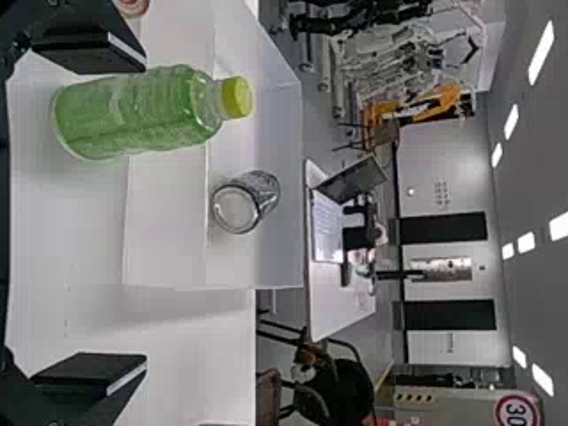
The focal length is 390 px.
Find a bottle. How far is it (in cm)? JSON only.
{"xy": [158, 110], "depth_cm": 26.8}
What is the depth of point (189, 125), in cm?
27.1
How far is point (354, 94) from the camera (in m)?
5.476
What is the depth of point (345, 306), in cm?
161.2
